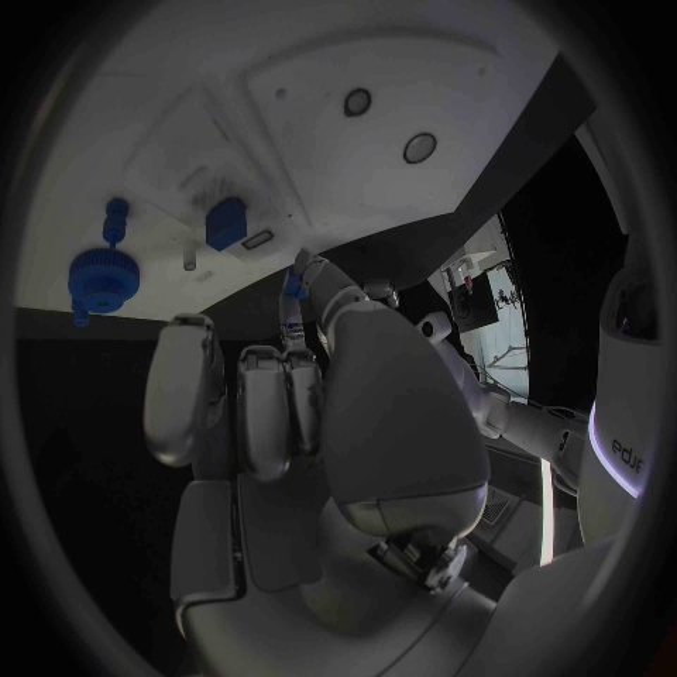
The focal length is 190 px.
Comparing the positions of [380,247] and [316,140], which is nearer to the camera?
[316,140]

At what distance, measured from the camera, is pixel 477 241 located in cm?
114.4

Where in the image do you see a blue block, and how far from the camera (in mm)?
[226, 223], 86 mm

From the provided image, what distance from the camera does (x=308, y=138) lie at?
7.2cm

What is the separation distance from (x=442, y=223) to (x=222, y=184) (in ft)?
0.801

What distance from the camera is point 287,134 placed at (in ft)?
0.218

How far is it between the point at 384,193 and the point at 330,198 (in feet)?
0.141

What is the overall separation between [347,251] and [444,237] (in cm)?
16.9

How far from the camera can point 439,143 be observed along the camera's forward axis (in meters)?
0.082

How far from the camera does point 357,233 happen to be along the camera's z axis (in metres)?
0.184

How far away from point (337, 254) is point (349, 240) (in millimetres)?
30

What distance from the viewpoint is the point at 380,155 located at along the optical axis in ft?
0.294

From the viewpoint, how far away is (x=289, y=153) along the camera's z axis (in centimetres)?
7.7

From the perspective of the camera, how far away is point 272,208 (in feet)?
0.362

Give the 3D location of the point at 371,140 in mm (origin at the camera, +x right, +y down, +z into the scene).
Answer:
(20, -84, 79)

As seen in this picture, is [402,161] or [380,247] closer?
[402,161]

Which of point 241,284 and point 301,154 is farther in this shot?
point 241,284

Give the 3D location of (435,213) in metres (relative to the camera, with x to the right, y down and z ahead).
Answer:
(0.113, -0.111, 0.174)
